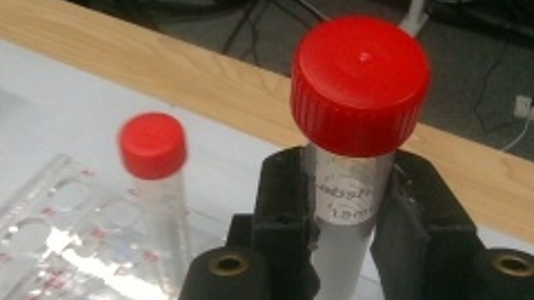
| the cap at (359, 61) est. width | 0.017 m |
